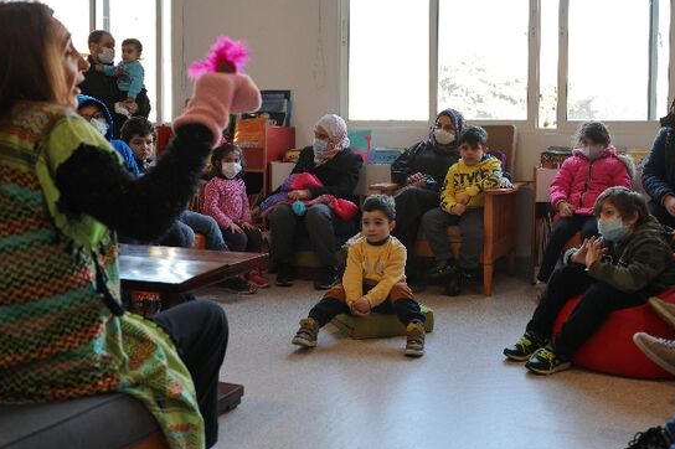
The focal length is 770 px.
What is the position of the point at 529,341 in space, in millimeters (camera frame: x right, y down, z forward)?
(804, 490, 3216)

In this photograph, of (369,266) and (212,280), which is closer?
(212,280)

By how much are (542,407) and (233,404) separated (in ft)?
3.48

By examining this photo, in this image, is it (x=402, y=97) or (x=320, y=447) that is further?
(x=402, y=97)

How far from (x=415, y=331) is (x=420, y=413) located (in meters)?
0.76

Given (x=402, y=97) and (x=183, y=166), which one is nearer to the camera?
(x=183, y=166)

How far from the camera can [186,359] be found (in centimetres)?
184

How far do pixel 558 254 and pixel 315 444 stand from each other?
7.66ft

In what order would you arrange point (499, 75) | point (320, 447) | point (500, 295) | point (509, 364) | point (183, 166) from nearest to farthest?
point (183, 166) → point (320, 447) → point (509, 364) → point (500, 295) → point (499, 75)

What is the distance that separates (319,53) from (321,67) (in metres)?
0.10

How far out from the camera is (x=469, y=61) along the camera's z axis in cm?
543

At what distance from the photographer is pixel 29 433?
4.39 feet

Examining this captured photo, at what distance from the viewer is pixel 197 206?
502 centimetres

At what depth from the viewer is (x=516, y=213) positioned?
5.08 metres

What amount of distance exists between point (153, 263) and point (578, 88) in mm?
3442

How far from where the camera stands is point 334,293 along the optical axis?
140 inches

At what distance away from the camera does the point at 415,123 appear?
5.60 m

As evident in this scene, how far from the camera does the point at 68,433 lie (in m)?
1.40

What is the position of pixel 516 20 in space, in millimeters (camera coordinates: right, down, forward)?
(1239, -1410, 5231)

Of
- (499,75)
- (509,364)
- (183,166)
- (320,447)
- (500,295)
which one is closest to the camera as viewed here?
(183,166)

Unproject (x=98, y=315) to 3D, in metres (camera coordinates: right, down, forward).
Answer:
(-0.45, 0.17, 1.48)

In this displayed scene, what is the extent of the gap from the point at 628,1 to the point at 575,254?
8.46ft

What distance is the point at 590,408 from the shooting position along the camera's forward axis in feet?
8.57
